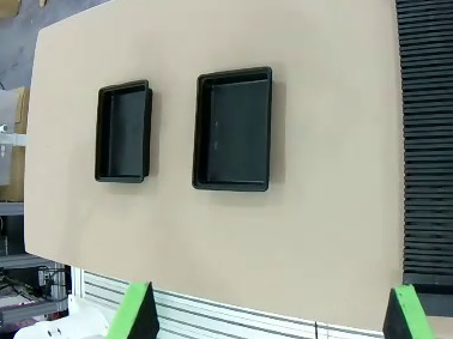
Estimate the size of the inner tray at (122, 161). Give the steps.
Real span ≈ 18.8 cm
Opposite edges: (121, 181), (125, 84)
Span in the image = sqrt((125 - 121)^2 + (181 - 84)^2) = 97 px
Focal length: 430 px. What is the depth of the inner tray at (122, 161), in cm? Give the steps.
Distance from the camera = focal length * real span / span in the image = 430 * 18.8 / 97 = 83.3 cm
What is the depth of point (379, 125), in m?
0.578
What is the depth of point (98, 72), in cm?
86.6
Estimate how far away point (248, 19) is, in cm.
68.4
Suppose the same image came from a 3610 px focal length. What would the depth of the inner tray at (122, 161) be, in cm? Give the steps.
Distance from the camera = focal length * real span / span in the image = 3610 * 18.8 / 97 = 699.7 cm
